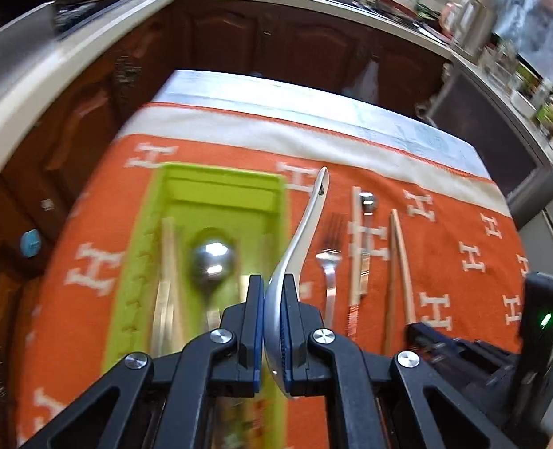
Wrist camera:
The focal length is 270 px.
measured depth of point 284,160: 33.1 centimeters
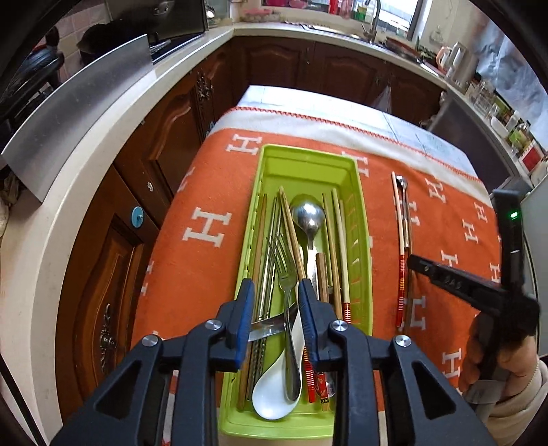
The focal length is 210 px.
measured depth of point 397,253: 23.9 centimeters
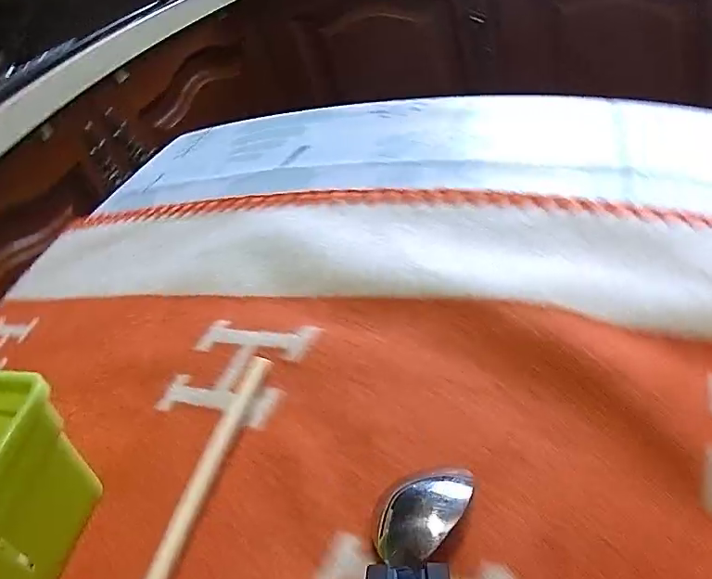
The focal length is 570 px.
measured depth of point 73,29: 74.1 centimeters
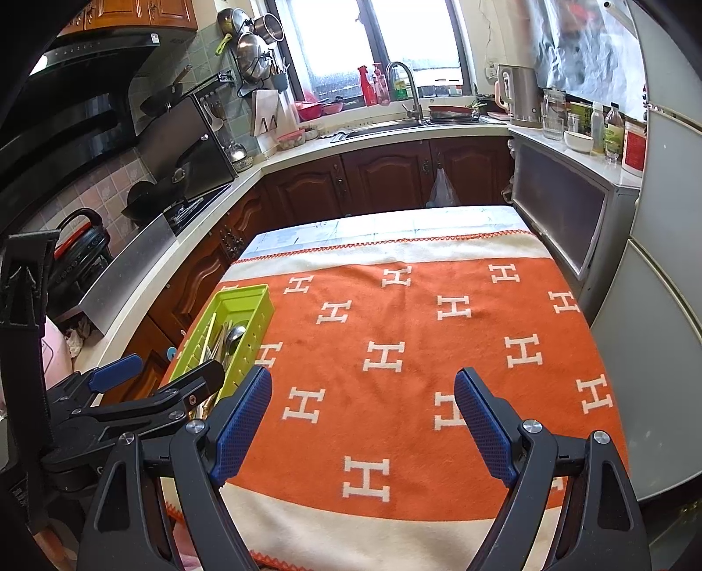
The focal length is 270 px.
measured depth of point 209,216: 67.8 centimeters
